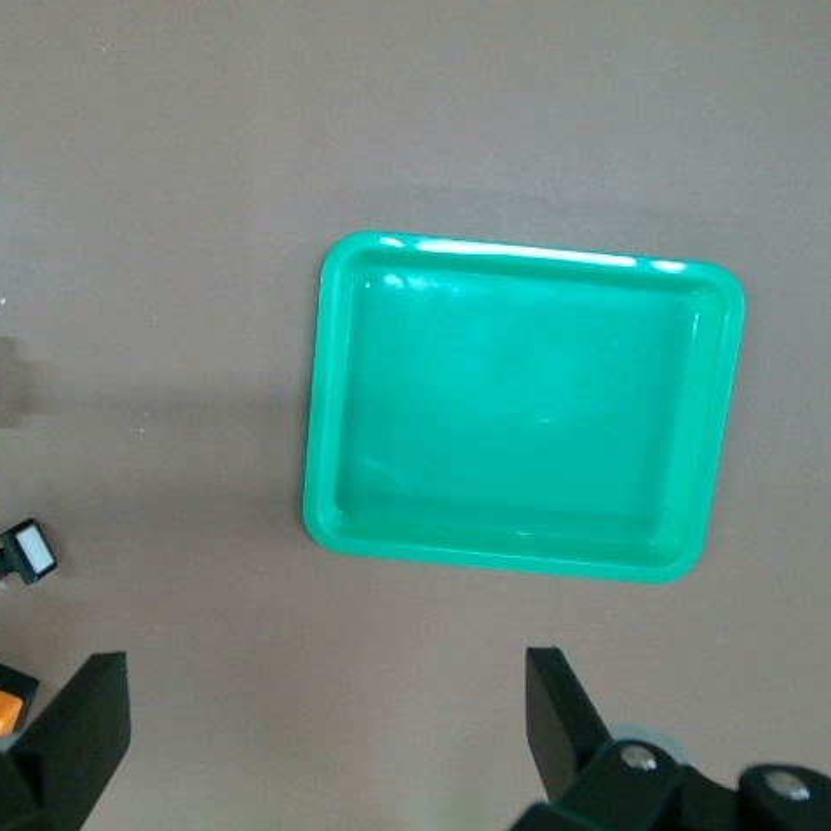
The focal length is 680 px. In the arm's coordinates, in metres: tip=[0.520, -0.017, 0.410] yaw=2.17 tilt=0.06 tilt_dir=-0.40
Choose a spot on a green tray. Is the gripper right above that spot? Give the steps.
Green tray: pixel (520, 408)
Where the gripper would land: (380, 412)
Error right in the picture ≈ 0.117 m
Error up in the picture ≈ 0.003 m
Picture right, in the arm's axes = (cos(yaw), sin(yaw)) = (cos(2.17), sin(2.17)) = (-0.564, 0.826)
Picture up, in the arm's axes = (-sin(yaw), cos(yaw)) = (-0.826, -0.564)
Move = error right × picture right + error up × picture up = 0.117 × (-0.564, 0.826) + 0.003 × (-0.826, -0.564) = (-0.068, 0.095) m
New position = tip + move = (0.520, -0.017) + (-0.068, 0.095) = (0.452, 0.078) m
Length of the move = √((-0.068)² + 0.095²) = 0.117 m
Lined up (within 0.02 m)? 0.117 ≥ 0.02, so no
